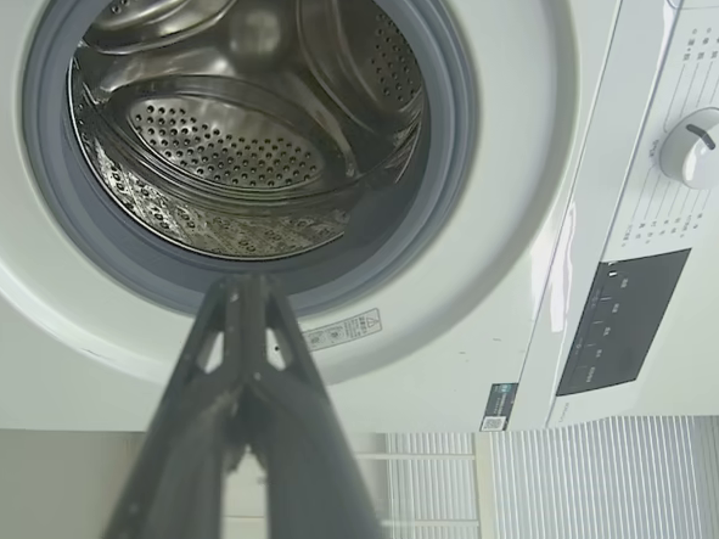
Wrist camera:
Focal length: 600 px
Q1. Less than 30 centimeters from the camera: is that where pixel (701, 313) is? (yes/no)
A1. no

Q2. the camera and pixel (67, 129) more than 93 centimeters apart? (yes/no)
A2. no

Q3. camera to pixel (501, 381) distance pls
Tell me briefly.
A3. Pixel (501, 381) is at a depth of 59.4 centimeters.

